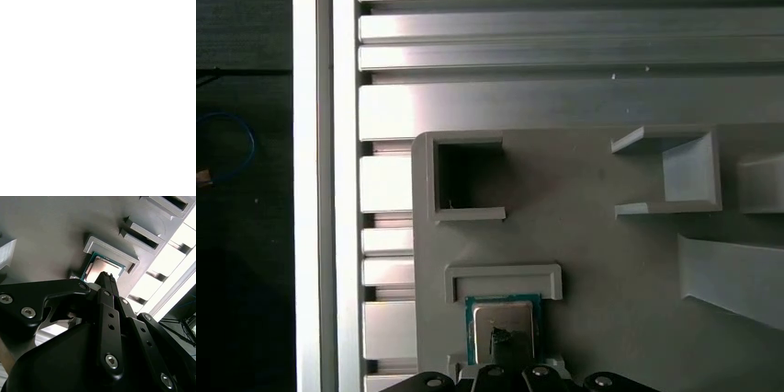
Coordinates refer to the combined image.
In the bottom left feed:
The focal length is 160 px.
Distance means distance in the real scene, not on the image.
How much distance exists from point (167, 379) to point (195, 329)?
4.482 ft

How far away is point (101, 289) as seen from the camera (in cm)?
12.4

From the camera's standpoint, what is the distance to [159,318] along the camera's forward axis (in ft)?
0.763

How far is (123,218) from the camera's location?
0.155m

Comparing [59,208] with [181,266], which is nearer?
[59,208]

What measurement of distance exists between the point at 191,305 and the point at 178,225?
4.229ft

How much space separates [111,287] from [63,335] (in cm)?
7.9

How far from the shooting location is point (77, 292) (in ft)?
0.349

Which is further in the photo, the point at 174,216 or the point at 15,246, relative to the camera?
the point at 15,246

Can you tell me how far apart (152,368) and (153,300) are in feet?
0.513

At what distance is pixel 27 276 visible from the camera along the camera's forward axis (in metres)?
0.188

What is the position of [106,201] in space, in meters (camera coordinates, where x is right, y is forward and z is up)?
(0.007, 0.148, 0.085)

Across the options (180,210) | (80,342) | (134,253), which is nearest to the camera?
(80,342)

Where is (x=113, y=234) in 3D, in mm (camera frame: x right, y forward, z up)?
(15, 163, 60)

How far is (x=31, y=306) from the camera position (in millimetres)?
77

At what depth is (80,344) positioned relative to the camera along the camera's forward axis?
0.074 meters

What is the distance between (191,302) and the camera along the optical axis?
125.3 centimetres

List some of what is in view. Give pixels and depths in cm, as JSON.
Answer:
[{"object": "cpu", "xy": [99, 268], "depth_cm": 16.9}]
